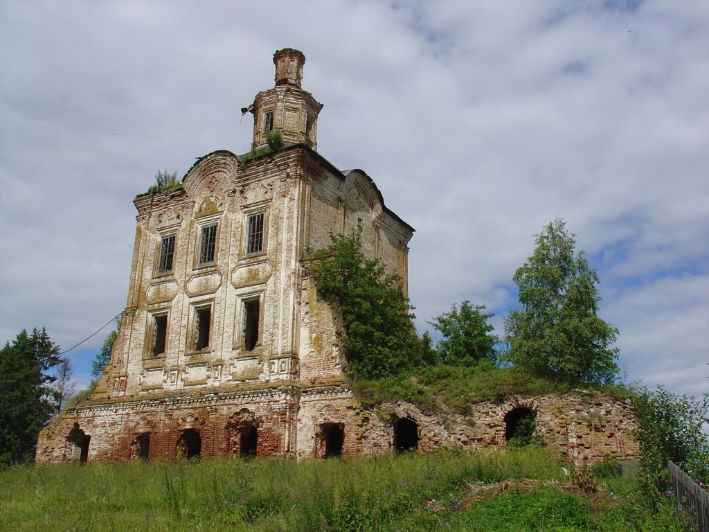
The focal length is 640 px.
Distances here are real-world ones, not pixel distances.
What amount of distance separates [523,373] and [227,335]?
8.81 meters

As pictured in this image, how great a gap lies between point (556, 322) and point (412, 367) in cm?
455

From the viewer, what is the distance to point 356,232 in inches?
853

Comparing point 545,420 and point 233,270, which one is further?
point 233,270

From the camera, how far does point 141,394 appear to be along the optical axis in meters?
20.3

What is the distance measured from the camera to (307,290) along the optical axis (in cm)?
1862

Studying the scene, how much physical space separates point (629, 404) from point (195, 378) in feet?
39.7

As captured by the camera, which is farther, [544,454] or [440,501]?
[544,454]

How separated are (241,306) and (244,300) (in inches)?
8.0

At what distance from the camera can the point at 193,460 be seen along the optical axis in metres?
17.0

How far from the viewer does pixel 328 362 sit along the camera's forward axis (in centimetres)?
1759

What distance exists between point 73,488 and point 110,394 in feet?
24.8

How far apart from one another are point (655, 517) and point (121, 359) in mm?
17230

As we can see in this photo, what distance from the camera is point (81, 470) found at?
17391mm

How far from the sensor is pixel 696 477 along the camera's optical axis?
10.1 meters

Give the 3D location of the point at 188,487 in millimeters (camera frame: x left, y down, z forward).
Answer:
(3111, 4151, 12016)

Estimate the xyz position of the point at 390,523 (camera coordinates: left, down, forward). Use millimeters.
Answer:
(-518, 3737, 9305)

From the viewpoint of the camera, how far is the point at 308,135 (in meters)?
24.0

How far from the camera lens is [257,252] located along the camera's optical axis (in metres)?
19.7

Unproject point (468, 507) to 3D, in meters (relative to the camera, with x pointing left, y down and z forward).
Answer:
(-1.75, 3.72, 9.87)

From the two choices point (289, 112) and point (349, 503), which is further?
point (289, 112)

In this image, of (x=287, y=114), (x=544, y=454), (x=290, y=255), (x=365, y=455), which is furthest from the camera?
(x=287, y=114)

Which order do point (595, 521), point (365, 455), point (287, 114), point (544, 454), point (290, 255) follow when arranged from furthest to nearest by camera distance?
point (287, 114)
point (290, 255)
point (365, 455)
point (544, 454)
point (595, 521)
